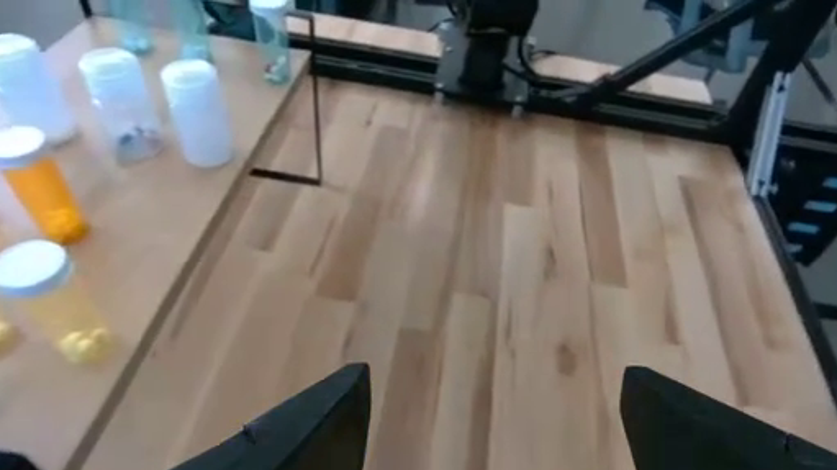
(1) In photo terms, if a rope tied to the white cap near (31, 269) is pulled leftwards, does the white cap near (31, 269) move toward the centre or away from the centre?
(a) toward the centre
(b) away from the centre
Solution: (b) away from the centre
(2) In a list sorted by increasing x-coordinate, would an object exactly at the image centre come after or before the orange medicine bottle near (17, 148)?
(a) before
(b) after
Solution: (b) after
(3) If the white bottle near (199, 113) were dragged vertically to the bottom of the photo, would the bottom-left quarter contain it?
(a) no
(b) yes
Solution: (b) yes
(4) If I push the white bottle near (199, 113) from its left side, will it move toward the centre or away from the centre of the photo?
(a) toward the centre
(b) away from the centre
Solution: (a) toward the centre
